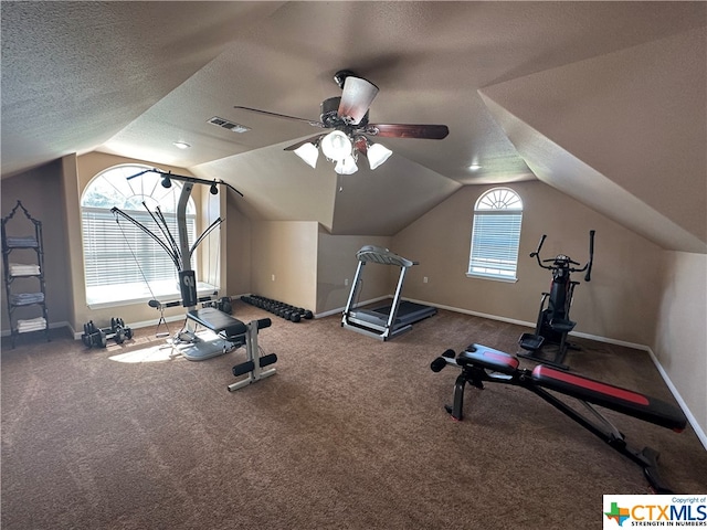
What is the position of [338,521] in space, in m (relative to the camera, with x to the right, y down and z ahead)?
(-0.08, 1.38, 1.54)

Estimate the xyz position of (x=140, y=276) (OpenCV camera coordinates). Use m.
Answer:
(-3.51, 0.19, 4.73)

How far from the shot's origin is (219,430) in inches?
86.0

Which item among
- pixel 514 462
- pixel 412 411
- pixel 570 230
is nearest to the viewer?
pixel 514 462

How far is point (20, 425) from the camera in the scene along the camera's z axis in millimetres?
2133

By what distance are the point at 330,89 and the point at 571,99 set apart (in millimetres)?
1589

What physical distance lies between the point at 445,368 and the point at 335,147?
265cm

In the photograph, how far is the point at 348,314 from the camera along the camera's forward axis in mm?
4621

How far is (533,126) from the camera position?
1989 millimetres

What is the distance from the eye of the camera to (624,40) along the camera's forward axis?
56.9 inches

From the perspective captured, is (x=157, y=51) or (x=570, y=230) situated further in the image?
(x=570, y=230)

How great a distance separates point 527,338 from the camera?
12.6 ft

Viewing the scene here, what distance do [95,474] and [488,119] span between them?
3806mm

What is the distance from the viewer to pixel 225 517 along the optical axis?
1.54 meters

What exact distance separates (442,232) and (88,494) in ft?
18.7

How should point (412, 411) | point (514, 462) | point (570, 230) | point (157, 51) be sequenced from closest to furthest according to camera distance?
1. point (157, 51)
2. point (514, 462)
3. point (412, 411)
4. point (570, 230)

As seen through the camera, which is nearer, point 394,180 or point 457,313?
point 394,180

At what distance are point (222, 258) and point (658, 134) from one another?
5.27 m

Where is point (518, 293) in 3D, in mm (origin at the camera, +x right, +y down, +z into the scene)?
(2892, 493, 5020)

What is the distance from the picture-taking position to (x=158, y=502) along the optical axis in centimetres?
161

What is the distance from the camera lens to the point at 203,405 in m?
2.46

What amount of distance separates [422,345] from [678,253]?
10.0ft

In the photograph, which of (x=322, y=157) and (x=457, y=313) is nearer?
(x=322, y=157)
